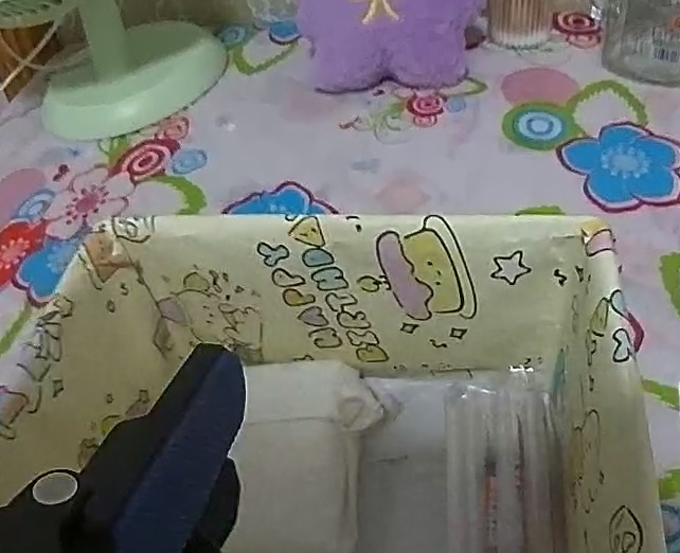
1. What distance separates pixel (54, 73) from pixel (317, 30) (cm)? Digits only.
27.6
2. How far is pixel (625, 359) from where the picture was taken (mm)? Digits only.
173
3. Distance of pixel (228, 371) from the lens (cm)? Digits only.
11.6
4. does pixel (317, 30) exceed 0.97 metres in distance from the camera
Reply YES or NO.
NO
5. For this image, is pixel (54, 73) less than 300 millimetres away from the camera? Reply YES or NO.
NO
